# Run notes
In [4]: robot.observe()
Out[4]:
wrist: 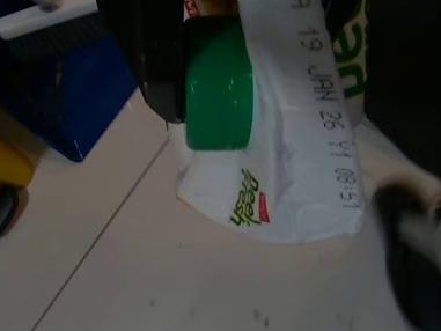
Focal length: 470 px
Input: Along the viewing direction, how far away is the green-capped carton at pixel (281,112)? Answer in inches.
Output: about 3.1 in
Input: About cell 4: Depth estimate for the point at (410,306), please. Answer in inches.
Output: about 24.2 in
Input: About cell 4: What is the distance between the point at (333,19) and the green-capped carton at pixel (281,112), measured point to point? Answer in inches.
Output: about 0.7 in
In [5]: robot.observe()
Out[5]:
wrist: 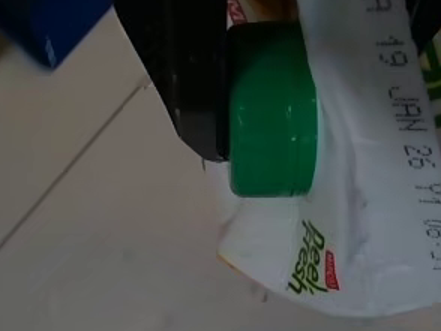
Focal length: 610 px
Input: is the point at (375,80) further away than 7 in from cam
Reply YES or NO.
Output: NO
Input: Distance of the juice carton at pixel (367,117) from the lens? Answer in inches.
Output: about 3.0 in
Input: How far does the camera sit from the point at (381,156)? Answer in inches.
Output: about 3.1 in
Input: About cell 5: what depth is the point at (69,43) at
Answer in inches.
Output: about 27.8 in
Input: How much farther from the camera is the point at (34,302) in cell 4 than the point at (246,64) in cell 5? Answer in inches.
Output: 23.9 in
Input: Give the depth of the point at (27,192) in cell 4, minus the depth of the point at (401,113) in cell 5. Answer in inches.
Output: 25.8 in
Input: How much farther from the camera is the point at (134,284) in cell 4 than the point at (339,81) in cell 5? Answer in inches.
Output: 23.8 in
